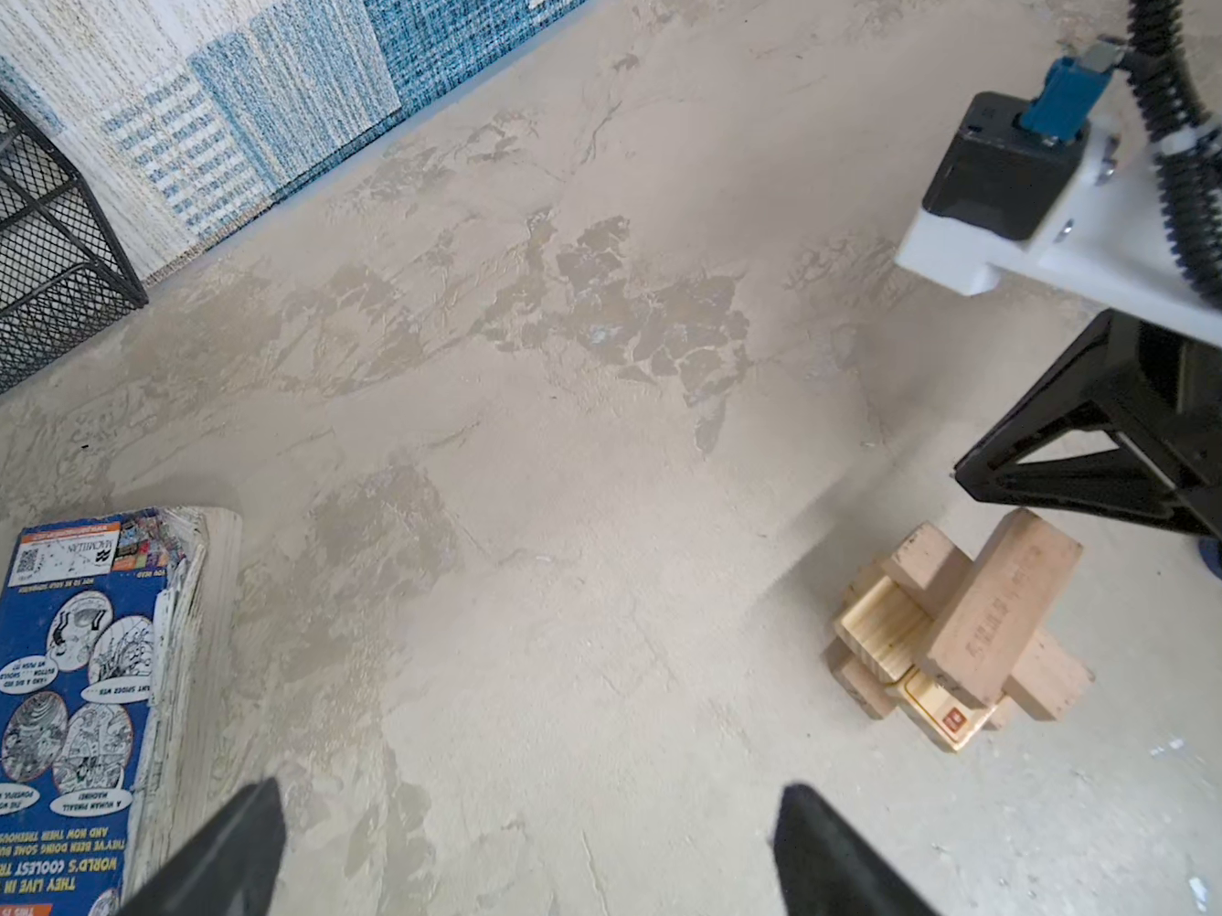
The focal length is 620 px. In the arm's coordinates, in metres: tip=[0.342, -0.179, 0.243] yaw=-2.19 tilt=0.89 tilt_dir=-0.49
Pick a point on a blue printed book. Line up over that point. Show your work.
Blue printed book: pixel (60, 755)
Where the gripper would land: (597, 713)
Gap right in the picture ≈ -0.263 m
Gap up in the picture ≈ -0.015 m
Picture right, in the arm's axes = (cos(yaw), sin(yaw)) = (cos(-2.19), sin(-2.19)) = (-0.580, -0.814)
Picture up, in the arm's axes = (-sin(yaw), cos(yaw)) = (0.814, -0.580)
Move = gap right × picture right + gap up × picture up = -0.263 × (-0.580, -0.814) + (-0.015) × (0.814, -0.580) = (0.140, 0.223) m
New position = tip + move = (0.342, -0.179) + (0.140, 0.223) = (0.482, 0.044) m
Distance to move = √(0.140² + 0.223²) = 0.263 m
Already lined up (within 0.02 m)? 0.263 ≥ 0.02, so no
